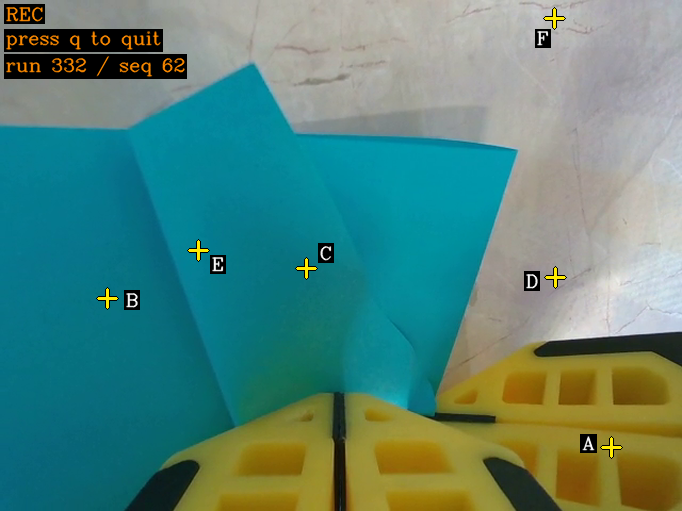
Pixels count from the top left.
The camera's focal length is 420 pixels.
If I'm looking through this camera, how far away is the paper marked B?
About 5.7 cm from the camera.
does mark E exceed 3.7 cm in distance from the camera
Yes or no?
Yes.
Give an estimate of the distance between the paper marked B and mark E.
roughly 1.4 cm
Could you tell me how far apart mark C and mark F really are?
About 7.9 cm, straight-line.
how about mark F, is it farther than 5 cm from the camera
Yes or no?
Yes.
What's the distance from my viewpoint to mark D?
13.5 cm, roughly.
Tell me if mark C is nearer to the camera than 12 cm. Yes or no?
Yes.
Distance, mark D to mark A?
It's about 6.4 cm.
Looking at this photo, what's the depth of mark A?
Close to 8.1 cm.
